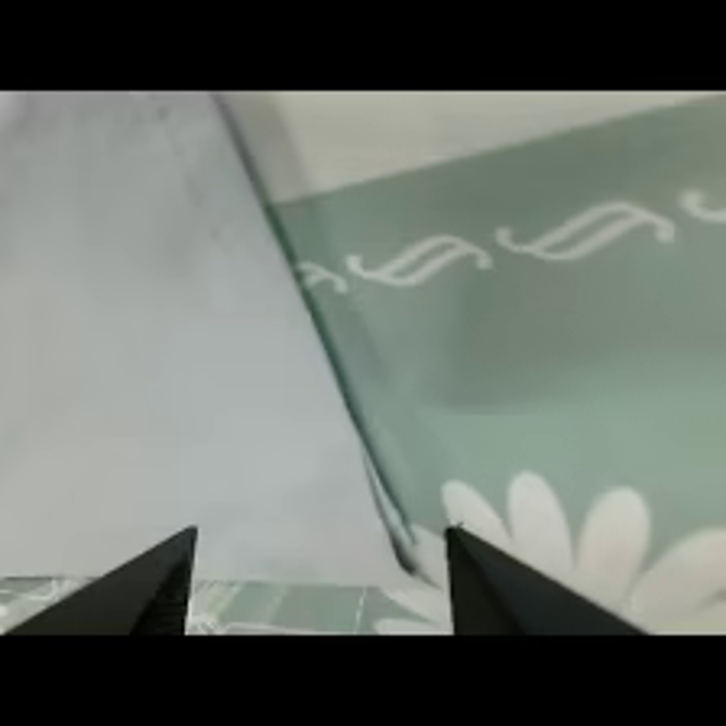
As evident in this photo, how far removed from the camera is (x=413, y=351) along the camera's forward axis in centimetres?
18.7

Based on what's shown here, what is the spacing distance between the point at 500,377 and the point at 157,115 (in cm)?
10.6

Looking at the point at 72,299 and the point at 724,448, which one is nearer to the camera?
the point at 724,448

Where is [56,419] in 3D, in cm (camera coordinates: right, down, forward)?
(-9.4, 0.6, 26.9)

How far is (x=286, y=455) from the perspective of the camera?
226 millimetres

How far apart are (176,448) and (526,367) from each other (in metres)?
0.123

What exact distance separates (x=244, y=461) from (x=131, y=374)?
0.046 meters

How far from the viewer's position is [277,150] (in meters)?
0.174

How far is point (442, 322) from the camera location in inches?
7.04

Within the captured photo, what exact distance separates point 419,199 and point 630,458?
0.078m

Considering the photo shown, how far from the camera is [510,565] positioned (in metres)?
0.167

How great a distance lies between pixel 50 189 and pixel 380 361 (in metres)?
0.106

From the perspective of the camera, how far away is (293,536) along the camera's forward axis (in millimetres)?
245

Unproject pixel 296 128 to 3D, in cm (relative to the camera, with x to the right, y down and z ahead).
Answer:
(-0.4, -6.2, 16.8)

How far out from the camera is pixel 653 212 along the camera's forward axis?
0.478 feet

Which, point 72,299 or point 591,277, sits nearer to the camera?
point 591,277

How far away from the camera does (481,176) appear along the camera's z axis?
156 millimetres

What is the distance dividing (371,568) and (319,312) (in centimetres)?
8.9

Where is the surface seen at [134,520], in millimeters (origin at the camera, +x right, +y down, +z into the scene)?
(-68, 44, 281)

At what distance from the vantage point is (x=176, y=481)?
0.843 feet
